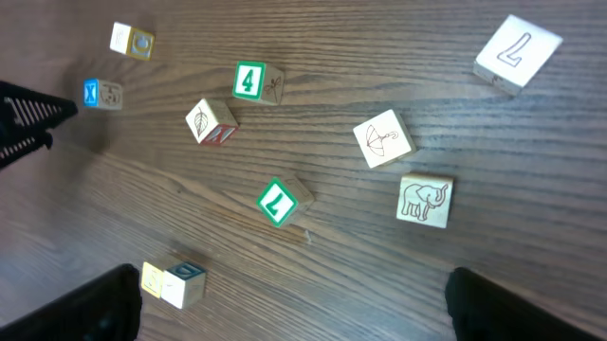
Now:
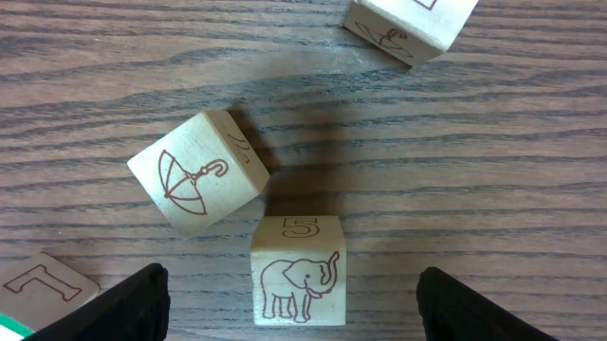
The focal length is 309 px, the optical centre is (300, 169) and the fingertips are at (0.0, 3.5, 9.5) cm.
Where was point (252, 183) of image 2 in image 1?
[409, 144]
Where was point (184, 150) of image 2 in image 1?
[379, 125]
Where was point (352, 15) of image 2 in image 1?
[475, 68]
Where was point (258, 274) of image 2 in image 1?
[403, 190]
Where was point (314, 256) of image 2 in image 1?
[434, 184]
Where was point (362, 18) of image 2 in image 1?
[480, 70]
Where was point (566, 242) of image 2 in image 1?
out of view
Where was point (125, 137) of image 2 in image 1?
[345, 123]
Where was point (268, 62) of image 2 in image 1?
[426, 90]
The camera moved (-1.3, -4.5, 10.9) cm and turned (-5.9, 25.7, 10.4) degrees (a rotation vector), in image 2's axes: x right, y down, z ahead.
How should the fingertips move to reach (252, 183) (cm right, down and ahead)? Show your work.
Same point in image 1: (409, 144)
Lens distortion: small
With the camera's turn undone = (409, 144) rotated by (5.9, -25.7, -10.4) degrees = (258, 107)
Shift in y = 107 - 183 = -76 px
Pixels from centre = 107 - 169 = -62 px
Depth = (focal length * move down - pixels from centre * move ahead) / shift = (309 * (-4.5) - (-62) * 10.9) / (-76) = (-1390.5 - (-675.8)) / (-76) = -714.7 / (-76) = 9.4 cm
Right of the camera = (x - centre x) * depth / focal length = (252 - 300) * 9.4 / 309 = -1.5 cm
Down from the camera = (y - centre y) * depth / focal length = (183 - 169) * 9.4 / 309 = 0.4 cm
From the fingertips = (right, down, depth) - fingertips = (-1.5, 0.4, 9.4) - (0.0, 3.5, 9.5) = (-1.5, -3.1, -0.1) cm
Between the fingers? no
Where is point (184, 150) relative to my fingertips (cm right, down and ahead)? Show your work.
Same point in image 1: (379, 125)
Lens distortion: small
With the camera's turn undone = (379, 125) rotated by (5.9, -25.7, -10.4) degrees = (226, 91)
Shift in y = 91 - 150 = -59 px
Pixels from centre = 91 - 169 = -78 px
Depth = (focal length * move down - pixels from centre * move ahead) / shift = (309 * (-4.5) - (-78) * 10.9) / (-59) = (-1390.5 - (-850.2)) / (-59) = -540.3 / (-59) = 9.2 cm
Right of the camera = (x - centre x) * depth / focal length = (184 - 300) * 9.2 / 309 = -3.5 cm
Down from the camera = (y - centre y) * depth / focal length = (150 - 169) * 9.2 / 309 = -0.6 cm
From the fingertips = (right, down, depth) - fingertips = (-3.5, -0.6, 9.2) - (0.0, 3.5, 9.5) = (-3.5, -4.1, -0.3) cm
Between the fingers? no
